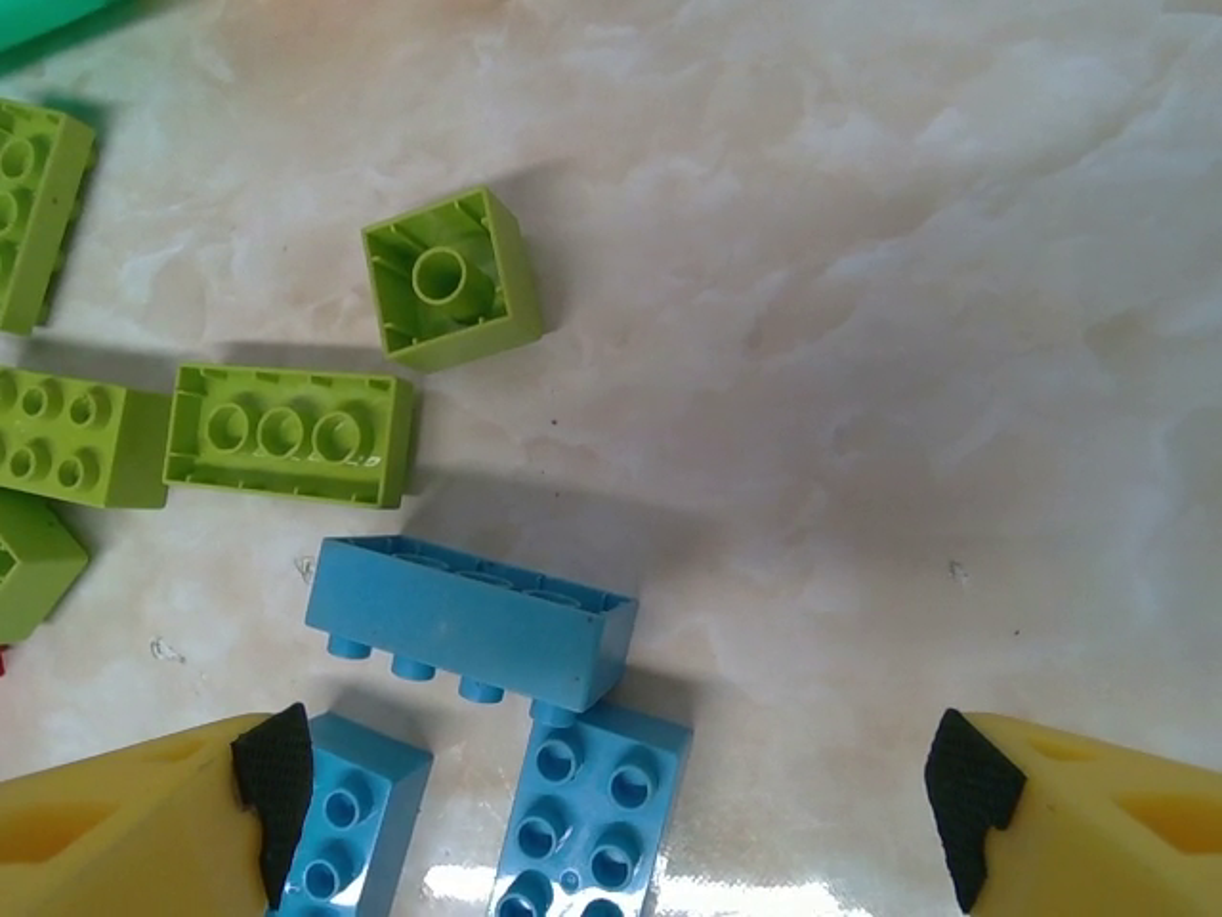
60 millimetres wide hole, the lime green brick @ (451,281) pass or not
yes
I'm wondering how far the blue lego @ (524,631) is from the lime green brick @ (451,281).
about 8.3 centimetres
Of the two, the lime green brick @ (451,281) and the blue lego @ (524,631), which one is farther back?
the lime green brick
